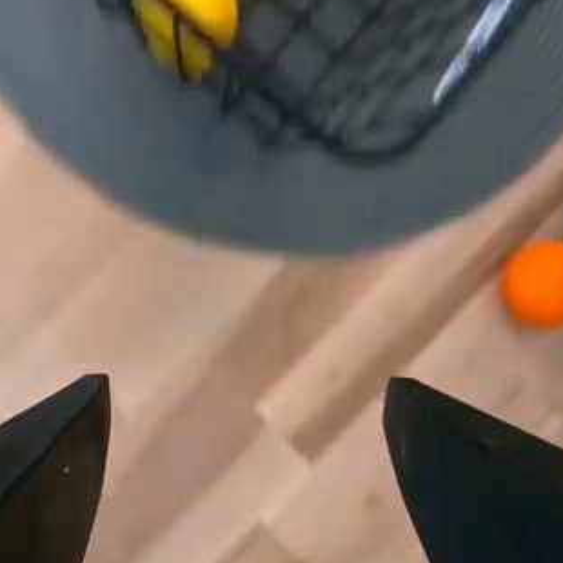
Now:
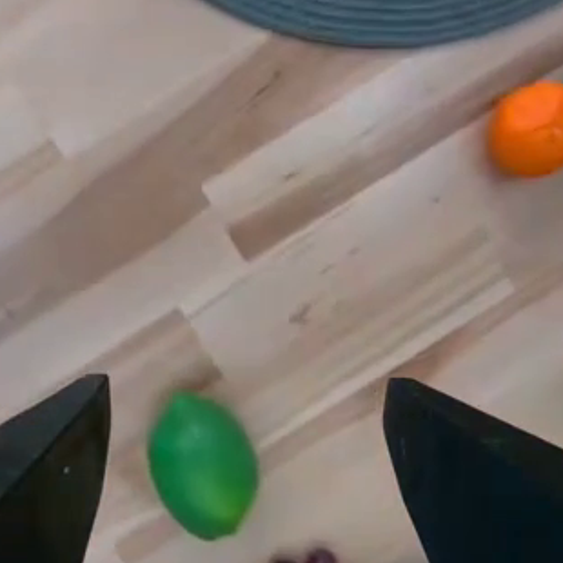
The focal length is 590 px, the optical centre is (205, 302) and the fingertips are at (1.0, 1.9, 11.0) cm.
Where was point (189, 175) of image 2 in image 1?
[242, 399]
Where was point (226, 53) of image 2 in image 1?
[249, 285]
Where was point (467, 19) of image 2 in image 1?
[456, 199]
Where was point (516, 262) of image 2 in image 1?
[558, 399]
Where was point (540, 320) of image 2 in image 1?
out of view
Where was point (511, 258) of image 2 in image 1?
[552, 397]
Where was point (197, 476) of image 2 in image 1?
out of view
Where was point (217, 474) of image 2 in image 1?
out of view
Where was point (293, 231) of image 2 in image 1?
[347, 424]
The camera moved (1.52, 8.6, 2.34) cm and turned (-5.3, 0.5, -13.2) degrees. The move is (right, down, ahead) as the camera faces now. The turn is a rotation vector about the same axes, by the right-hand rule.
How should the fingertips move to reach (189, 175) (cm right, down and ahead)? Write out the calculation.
Match in image 1: (242, 399)
Lens distortion: small
Corrected for the turn = (242, 399) rotated by (5.3, -0.5, 13.2) degrees = (220, 349)
Disparity in y = 349 - 175 = 174 px
Pixels from centre = 349 - 302 = 47 px
Depth = (focal length × move down - pixels from centre × move ahead) / disparity = (590 × 8.6 - 47 × 2.34) / 174 = (5074 - 109.98) / 174 = 4964.02 / 174 = 28.5 cm
Right of the camera = (x - centre x) × depth / focal length = (189 - 205) × 28.5 / 590 = -0.8 cm
Down from the camera = (y - centre y) × depth / focal length = (175 - 302) × 28.5 / 590 = -6.1 cm
From the fingertips = (right, down, depth) - fingertips = (-0.8, -6.1, 28.5) - (1.0, 1.9, 11.0) = (-1.8, -8.0, 17.5) cm
If I closed now, would that point be between the fingertips? no
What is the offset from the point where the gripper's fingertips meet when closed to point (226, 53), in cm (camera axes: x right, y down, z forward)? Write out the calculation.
Match in image 1: (249, 285)
Lens distortion: small
Corrected for the turn = (249, 285) rotated by (5.3, -0.5, 13.2) degrees = (253, 241)
Disparity in y = 241 - 53 = 188 px
Pixels from centre = 241 - 302 = -61 px
Depth = (focal length × move down - pixels from centre × move ahead) / disparity = (590 × 8.6 - (-61) × 2.34) / 188 = (5074 - (-142.74)) / 188 = 5216.74 / 188 = 27.7 cm
Right of the camera = (x - centre x) × depth / focal length = (226 - 205) × 27.7 / 590 = 1.0 cm
Down from the camera = (y - centre y) × depth / focal length = (53 - 302) × 27.7 / 590 = -11.7 cm
From the fingertips = (right, down, depth) - fingertips = (1.0, -11.7, 27.7) - (1.0, 1.9, 11.0) = (0.0, -13.6, 16.7) cm
If I closed now, would that point be between the fingertips? no
